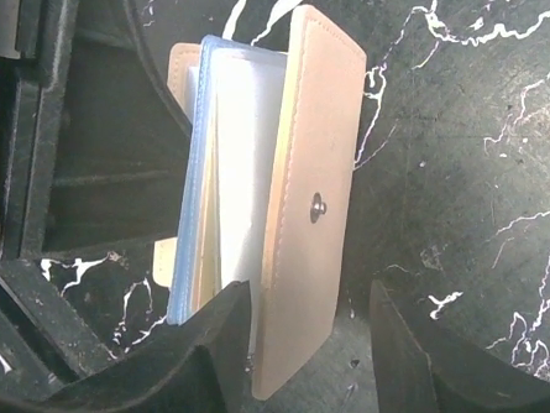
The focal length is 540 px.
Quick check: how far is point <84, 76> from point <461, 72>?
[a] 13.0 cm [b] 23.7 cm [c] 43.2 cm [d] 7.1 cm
a
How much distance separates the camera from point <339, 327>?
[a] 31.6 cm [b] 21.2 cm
b
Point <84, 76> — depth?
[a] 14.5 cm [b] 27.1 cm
a
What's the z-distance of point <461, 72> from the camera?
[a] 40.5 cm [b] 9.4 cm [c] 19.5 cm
c
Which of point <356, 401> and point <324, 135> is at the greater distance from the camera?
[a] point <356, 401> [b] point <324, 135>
a
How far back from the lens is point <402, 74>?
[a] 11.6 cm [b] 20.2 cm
b
